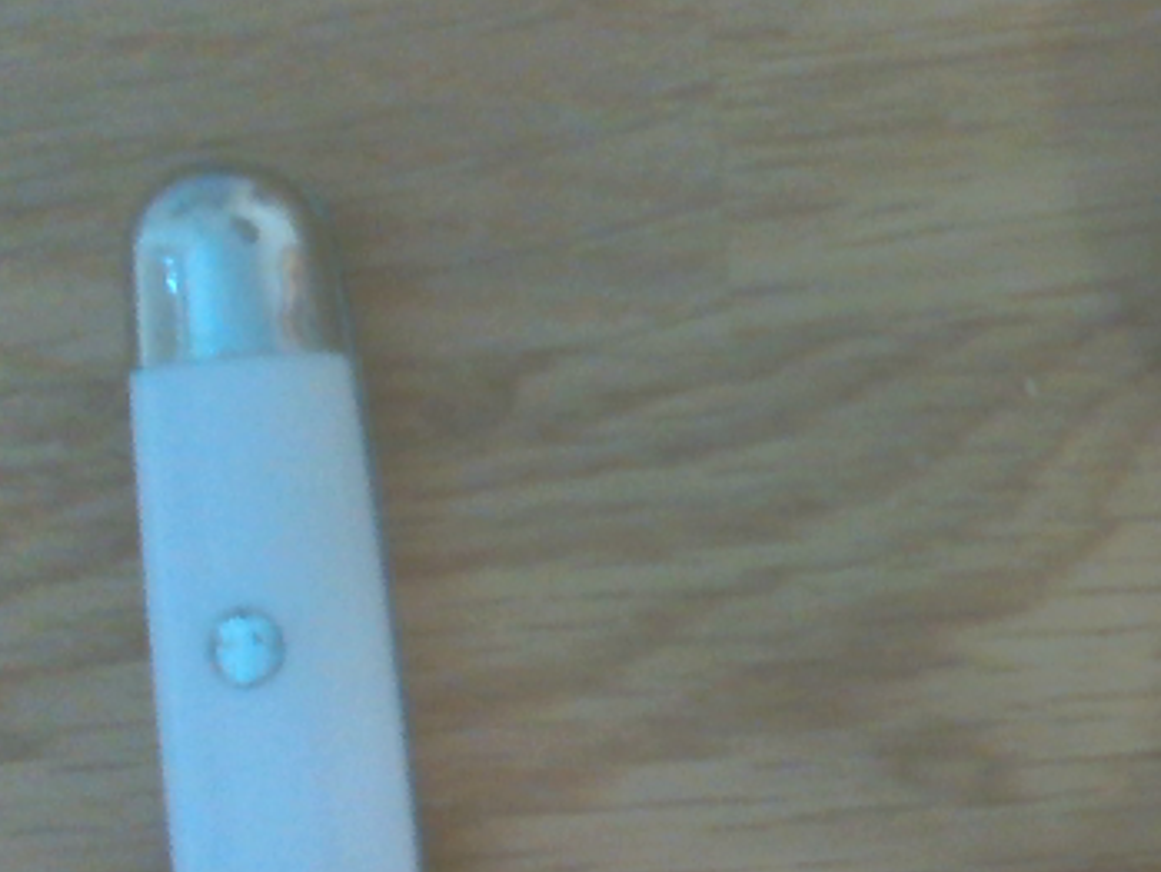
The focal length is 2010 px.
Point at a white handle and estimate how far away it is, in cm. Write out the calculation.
Pixel: (274, 783)
Edge pixels: (160, 744), (401, 716)
Size in pixels = √((401 - 160)² + (744 - 716)²) = 243 px
Physical size ≈ 1.6 cm
Distance = focal length · physical size / size in pixels = 2010 · 1.6 / 243 = 13.2 cm
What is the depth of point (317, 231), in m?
0.140
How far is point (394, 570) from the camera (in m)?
0.148
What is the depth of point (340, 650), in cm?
13.6
